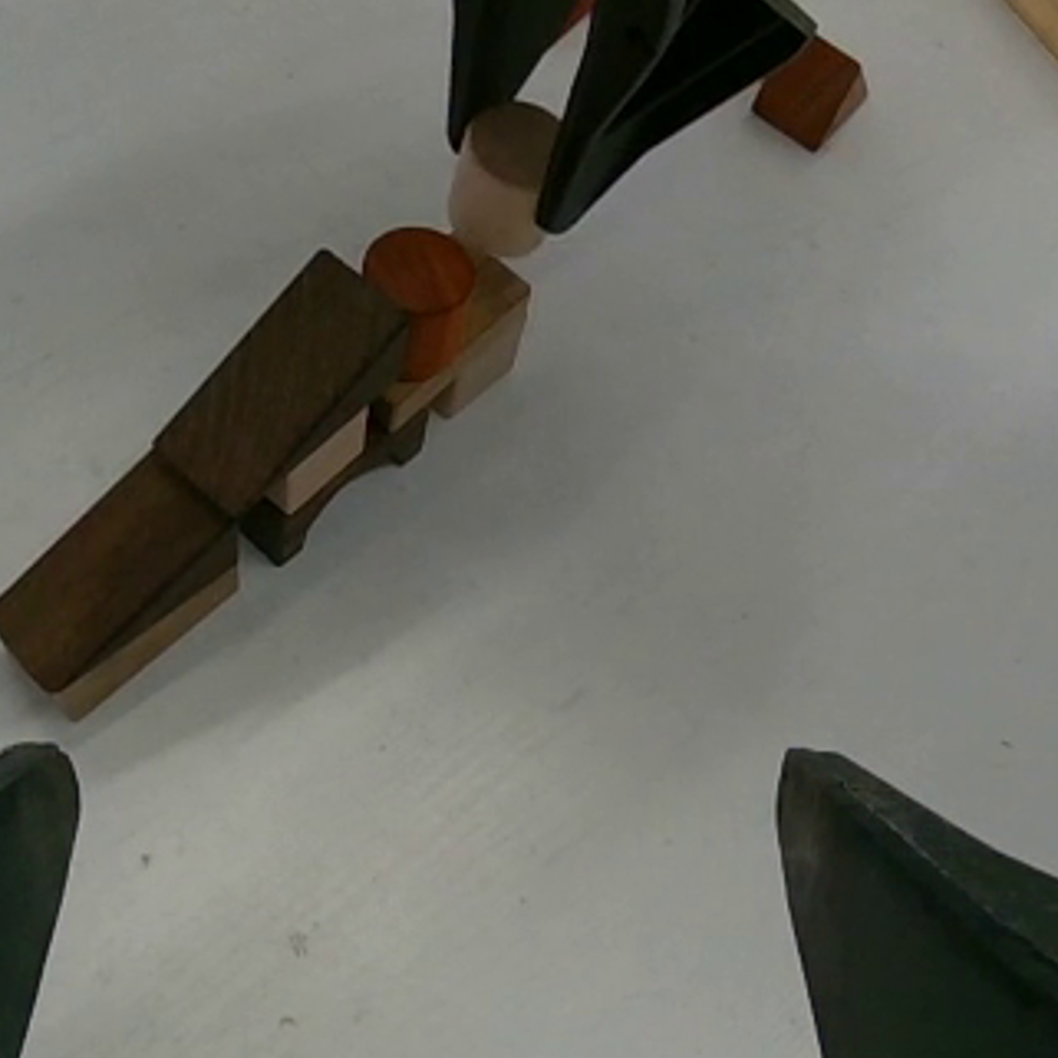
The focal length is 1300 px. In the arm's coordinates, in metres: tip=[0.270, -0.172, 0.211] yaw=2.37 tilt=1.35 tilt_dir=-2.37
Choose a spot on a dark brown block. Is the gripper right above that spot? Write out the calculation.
Dark brown block: pixel (278, 390)
Where the gripper would land: (329, 1048)
Offset right in the image ≈ -0.024 m
Offset up in the image ≈ 0.141 m
Image right, in the arm's axes = (cos(yaw), sin(yaw)) = (cos(2.37), sin(2.37)) = (-0.717, 0.697)
Image up, in the arm's axes = (-sin(yaw), cos(yaw)) = (-0.697, -0.717)
Move = offset right * image right + offset up * image up = -0.024 * (-0.717, 0.697) + 0.141 * (-0.697, -0.717) = (-0.081, -0.118) m
Goal = tip + move = (0.270, -0.172) + (-0.081, -0.118) = (0.189, -0.290) m
Distance to move = sqrt((-0.081)^2 + (-0.118)^2) = 0.143 m
Lined up (within 0.02 m)? 0.143 >= 0.02, so no
